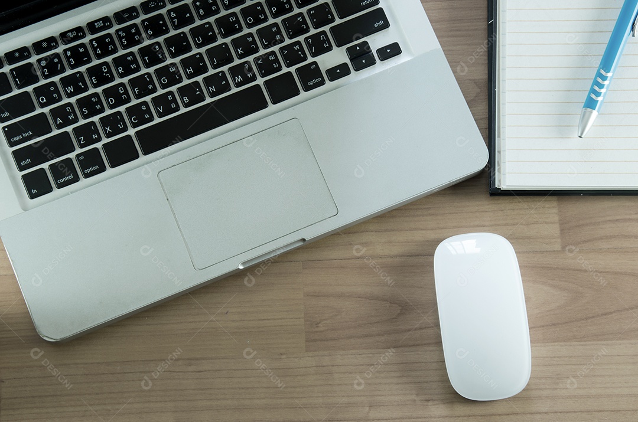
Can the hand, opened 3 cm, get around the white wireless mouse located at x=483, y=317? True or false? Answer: false
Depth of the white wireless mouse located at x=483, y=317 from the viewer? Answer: I'd estimate 50.2 cm.
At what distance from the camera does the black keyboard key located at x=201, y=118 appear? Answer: 52.2 cm.
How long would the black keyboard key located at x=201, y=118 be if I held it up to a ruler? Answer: It's about 9.3 cm long.
